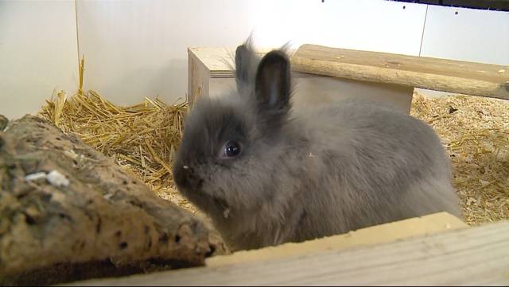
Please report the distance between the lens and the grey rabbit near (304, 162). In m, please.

0.683

